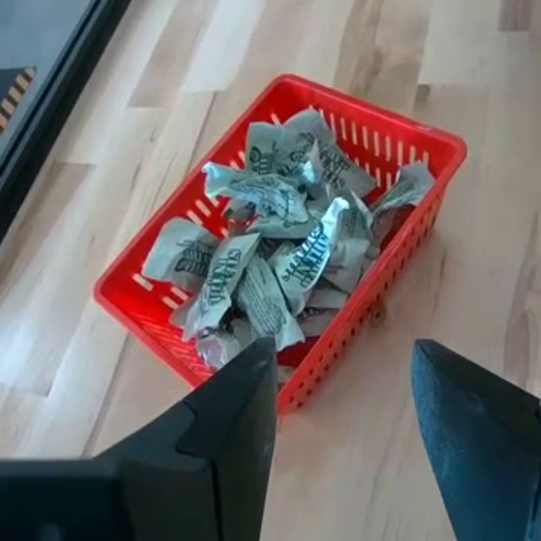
<question>How far ahead of your fingertips is the crinkled packet at (179, 257), counting only the way the gripper faces?
A: 10.8 in B: 4.9 in C: 23.7 in D: 52.0 in</question>
<answer>B</answer>
<question>How much up-down offset separates the red basket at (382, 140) from the TCP's approach line in the tool frame?
A: down 1.4 in B: up 1.4 in</question>
<answer>B</answer>
<question>The gripper must shift which way to line up with the crinkled packet at (179, 257), left or right?
A: right B: left</question>
<answer>B</answer>
<question>if the hand moves 4 in straight ahead, does it still fall short of the red basket
A: No B: Yes</question>
<answer>B</answer>
<question>how far left-right is the red basket relative to the hand
A: left 1.1 in B: right 1.1 in</question>
<answer>B</answer>
